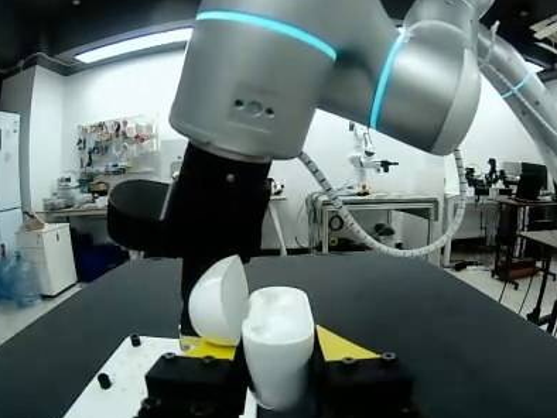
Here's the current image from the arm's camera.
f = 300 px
camera range to pixel x=525, y=309 ... 1.56 m.
pixel x=67, y=109 observed depth ... 3.02 m.
pixel x=503, y=209 depth (from camera) ... 2.44 m.
depth reading for pixel x=379, y=237 ... 3.02 m.
measured distance pixel x=503, y=209 to pixel x=144, y=127 ... 3.94 m.
pixel x=306, y=189 distance from lens ... 3.02 m.
